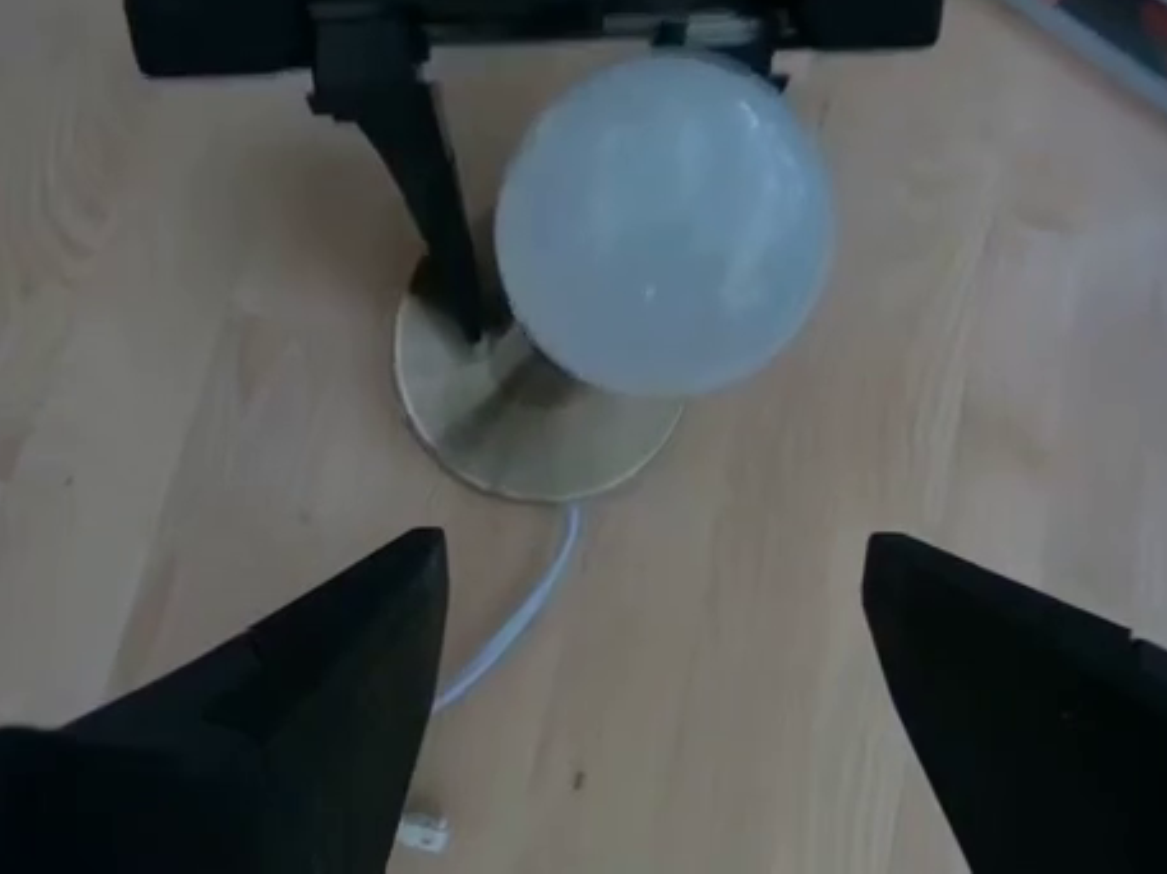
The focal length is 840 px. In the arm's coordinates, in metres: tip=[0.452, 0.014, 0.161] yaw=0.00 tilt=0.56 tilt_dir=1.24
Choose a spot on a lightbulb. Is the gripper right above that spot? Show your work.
Lightbulb: at (665, 226)
Spot straight below the gripper: (500, 559)
Offset right in the picture ≈ 0.013 m
Offset up in the picture ≈ 0.060 m
Picture right, in the arm's axes = (cos(yaw), sin(yaw)) = (cos(0.00), sin(0.00)) = (1.000, 0.000)
Picture up, in the arm's axes = (-sin(yaw), cos(yaw)) = (0.000, 1.000)
Move = offset right × picture right + offset up × picture up = 0.013 × (1.000, 0.000) + 0.060 × (0.000, 1.000) = (0.013, 0.060) m
New position = tip + move = (0.452, 0.014) + (0.013, 0.060) = (0.465, 0.074) m
Distance to move = √(0.013² + 0.060²) = 0.061 m
Lined up (within 0.02 m)? 0.061 ≥ 0.02, so no
